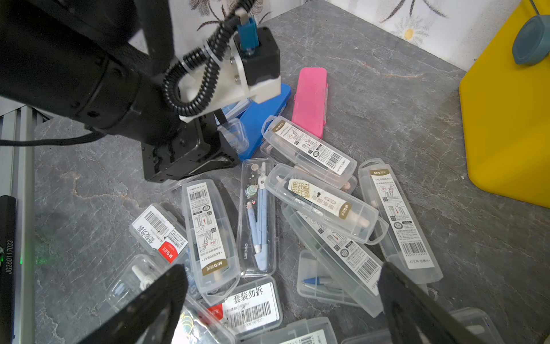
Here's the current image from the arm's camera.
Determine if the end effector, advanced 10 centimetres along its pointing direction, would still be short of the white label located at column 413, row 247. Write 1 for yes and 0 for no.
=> 0
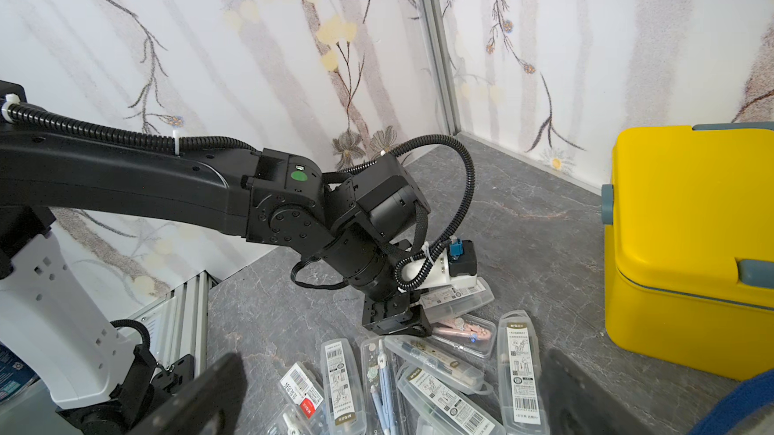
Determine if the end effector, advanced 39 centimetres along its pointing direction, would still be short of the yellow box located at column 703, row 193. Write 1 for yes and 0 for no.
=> 0
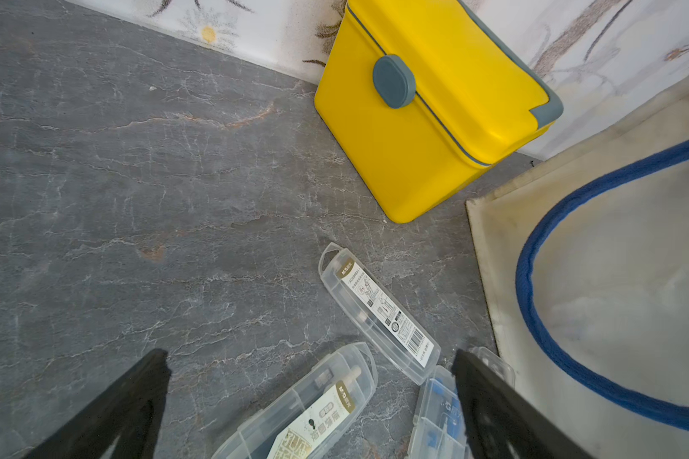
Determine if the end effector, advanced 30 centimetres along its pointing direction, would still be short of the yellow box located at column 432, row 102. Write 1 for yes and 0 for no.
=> 0
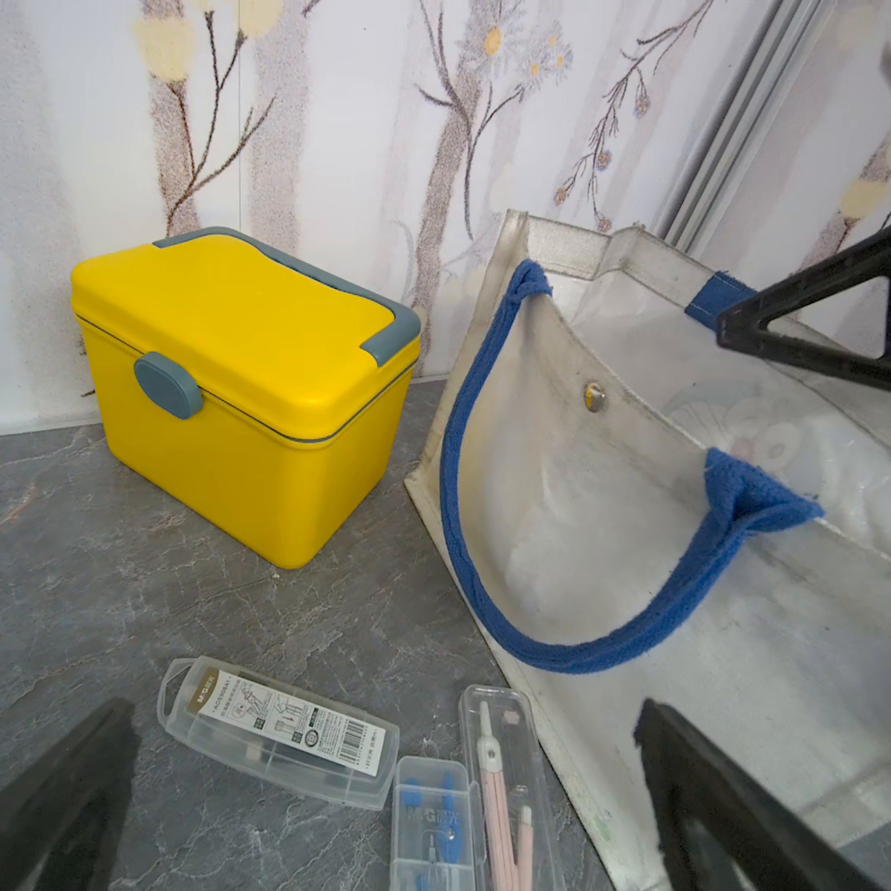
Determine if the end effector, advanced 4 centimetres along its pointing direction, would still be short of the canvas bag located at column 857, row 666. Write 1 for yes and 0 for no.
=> 1
